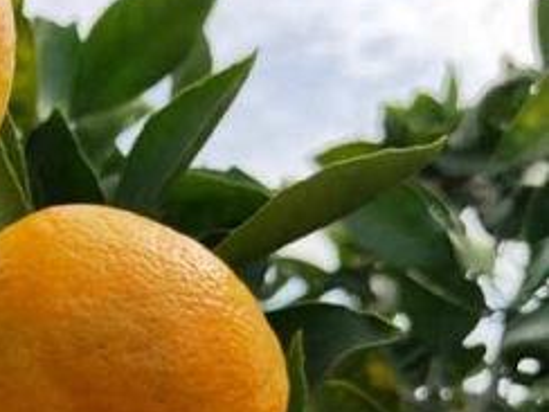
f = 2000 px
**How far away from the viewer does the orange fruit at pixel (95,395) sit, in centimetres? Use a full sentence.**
Along the camera's viewing axis, the orange fruit at pixel (95,395) is 36.2 centimetres out.

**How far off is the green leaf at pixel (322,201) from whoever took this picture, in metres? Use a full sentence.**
Relative to the camera, the green leaf at pixel (322,201) sits at a depth of 0.403 metres.

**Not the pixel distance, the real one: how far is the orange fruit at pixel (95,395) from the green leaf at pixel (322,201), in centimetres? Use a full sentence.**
The green leaf at pixel (322,201) lies at a distance from the orange fruit at pixel (95,395) of about 7.3 centimetres.

